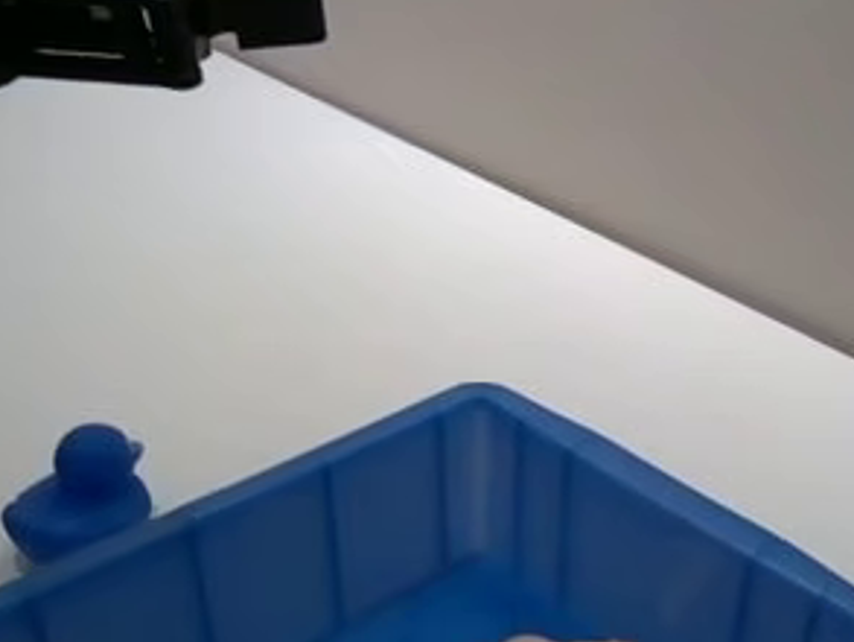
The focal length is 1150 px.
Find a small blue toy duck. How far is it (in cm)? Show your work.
Pixel: (94, 497)
Edges: (4, 520), (135, 463)
Span in pixels = √((135 - 4)² + (520 - 463)²) = 143 px
Actual span ≈ 4.8 cm
Distance from the camera = focal length · actual span / span in pixels = 1150 · 4.8 / 143 = 38.6 cm
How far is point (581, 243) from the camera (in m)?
0.668
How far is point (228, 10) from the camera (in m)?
0.224
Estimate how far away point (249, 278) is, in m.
0.612
